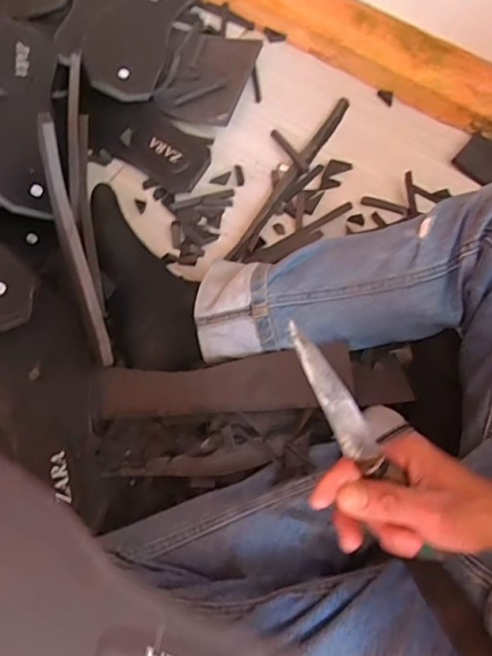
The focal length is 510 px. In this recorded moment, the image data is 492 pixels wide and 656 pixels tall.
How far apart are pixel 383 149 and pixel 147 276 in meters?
0.376

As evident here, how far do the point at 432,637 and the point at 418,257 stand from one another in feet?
1.049

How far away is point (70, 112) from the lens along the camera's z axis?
0.577 metres

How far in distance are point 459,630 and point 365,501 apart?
0.159 meters

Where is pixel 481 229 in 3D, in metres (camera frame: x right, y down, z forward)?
(0.209, -0.087, 0.461)

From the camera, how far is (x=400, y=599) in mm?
390

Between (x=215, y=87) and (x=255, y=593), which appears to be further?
(x=215, y=87)

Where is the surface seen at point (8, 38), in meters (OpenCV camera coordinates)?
(-0.273, -0.332, 0.592)

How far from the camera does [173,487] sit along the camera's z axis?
497 mm

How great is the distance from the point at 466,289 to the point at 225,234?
0.286 metres

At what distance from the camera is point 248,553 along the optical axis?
1.389 feet

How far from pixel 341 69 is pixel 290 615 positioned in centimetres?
68.6

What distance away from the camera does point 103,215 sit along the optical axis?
548 millimetres

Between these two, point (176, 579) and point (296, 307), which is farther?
point (296, 307)

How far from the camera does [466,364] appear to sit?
0.491 meters

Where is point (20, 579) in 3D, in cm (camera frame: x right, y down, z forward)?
(-13.0, 14.5, 28.5)

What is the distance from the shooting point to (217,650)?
27.7 cm

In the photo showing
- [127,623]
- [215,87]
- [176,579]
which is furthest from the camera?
[215,87]

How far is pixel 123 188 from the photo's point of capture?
63.9 cm

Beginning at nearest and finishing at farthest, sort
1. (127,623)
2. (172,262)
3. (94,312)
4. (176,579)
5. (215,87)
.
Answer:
(127,623) < (176,579) < (94,312) < (172,262) < (215,87)

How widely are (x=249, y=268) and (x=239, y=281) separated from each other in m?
0.023

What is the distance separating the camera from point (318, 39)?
2.387ft

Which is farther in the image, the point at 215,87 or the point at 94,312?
the point at 215,87
